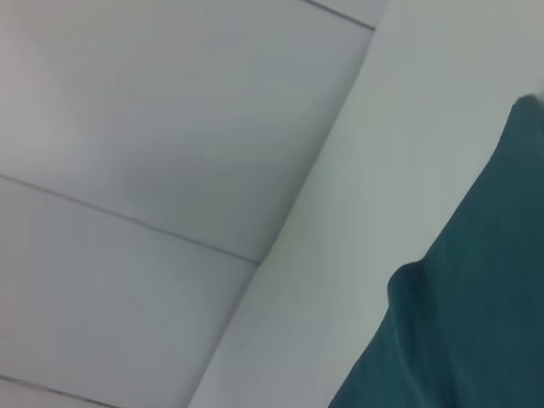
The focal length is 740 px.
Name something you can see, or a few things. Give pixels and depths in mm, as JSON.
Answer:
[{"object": "shirt", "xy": [505, 358], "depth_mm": 433}]

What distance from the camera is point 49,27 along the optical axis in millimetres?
957

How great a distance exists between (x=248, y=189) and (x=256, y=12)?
0.26m

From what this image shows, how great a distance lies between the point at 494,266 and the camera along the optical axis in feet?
1.57

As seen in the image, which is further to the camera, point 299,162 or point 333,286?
point 299,162

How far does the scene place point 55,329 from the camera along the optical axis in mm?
1226

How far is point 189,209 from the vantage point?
1096 mm

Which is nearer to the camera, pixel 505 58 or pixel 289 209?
pixel 505 58

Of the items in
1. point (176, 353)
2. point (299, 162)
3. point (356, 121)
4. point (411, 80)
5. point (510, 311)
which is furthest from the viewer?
point (176, 353)

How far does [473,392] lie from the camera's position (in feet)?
1.48

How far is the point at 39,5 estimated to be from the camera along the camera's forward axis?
0.94 meters

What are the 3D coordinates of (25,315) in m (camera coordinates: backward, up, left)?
(-1.211, -0.179, 0.397)

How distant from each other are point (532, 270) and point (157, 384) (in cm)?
95.8

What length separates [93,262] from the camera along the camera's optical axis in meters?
1.15

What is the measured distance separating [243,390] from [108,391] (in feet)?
1.30

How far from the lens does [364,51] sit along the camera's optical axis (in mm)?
965

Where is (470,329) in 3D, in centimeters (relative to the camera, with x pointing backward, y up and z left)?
(-48.1, -8.2, -13.0)

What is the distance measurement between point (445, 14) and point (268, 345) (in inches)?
18.02
